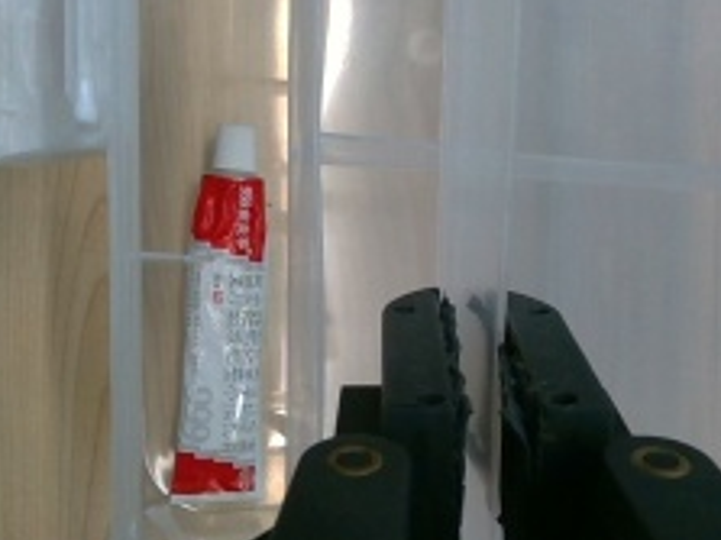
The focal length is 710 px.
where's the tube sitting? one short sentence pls The tube is in a narrow compartment of the clear plastic organizer.
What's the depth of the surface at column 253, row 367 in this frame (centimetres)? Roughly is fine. 25
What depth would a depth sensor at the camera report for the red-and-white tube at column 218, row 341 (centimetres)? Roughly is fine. 24
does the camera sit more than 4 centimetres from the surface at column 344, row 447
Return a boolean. true
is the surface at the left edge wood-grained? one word Yes
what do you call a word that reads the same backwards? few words A palindrome
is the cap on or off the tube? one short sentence The cap is on the tube.
